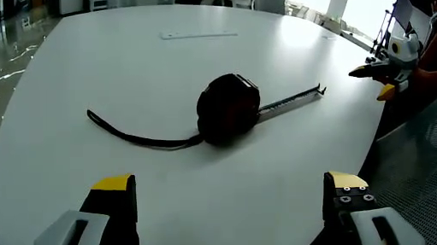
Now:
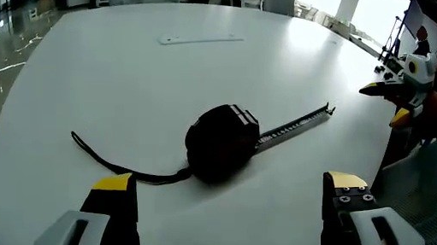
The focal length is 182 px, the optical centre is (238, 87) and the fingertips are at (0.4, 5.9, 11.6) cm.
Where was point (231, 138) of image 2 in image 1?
[238, 98]
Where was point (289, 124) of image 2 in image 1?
[285, 100]
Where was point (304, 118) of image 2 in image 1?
[298, 95]
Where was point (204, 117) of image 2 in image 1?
[213, 84]
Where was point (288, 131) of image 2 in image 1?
[284, 105]
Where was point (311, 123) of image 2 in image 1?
[305, 100]
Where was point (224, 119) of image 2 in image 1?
[230, 85]
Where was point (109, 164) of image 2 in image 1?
[125, 135]
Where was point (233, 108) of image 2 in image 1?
[238, 76]
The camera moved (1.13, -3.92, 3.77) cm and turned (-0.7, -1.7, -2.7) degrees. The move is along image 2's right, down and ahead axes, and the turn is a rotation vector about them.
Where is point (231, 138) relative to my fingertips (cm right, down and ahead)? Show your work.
Same point in image 1: (238, 98)
Lens distortion: small
With the camera's turn undone = (238, 98) rotated by (0.7, 1.7, 2.7) degrees = (243, 96)
Shift in y = 96 − 138 = -42 px
Pixels from centre = 96 − 87 = 9 px
Depth = (focal length × move down − pixels from centre × move ahead) ÷ shift = (182 × (-3.92) − 9 × 3.77) ÷ (-42) = (-713.44 − 33.93) ÷ (-42) = -747.37 ÷ (-42) = 17.8 cm
Right of the camera = (x − centre x) × depth ÷ focal length = (231 − 238) × 17.8 ÷ 182 = -0.7 cm
Down from the camera = (y − centre y) × depth ÷ focal length = (138 − 87) × 17.8 ÷ 182 = 5.0 cm
Offset = (right, down, depth) − fingertips = (-0.7, 5.0, 17.8) − (0.4, 5.9, 11.6) = (-1.1, -0.9, 6.2) cm
Between the fingers? no
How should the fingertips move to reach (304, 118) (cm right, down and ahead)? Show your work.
Same point in image 1: (298, 95)
Lens distortion: too large to triangulate
Depth ≈ 32.9 cm
Right of the camera ≈ 12.6 cm
Down from the camera ≈ 5.8 cm
Offset = (right, down, depth) − fingertips = (12.6, 5.8, 32.9) − (0.4, 5.9, 11.6) = (12.2, -0.1, 21.3) cm
Between the fingers? no
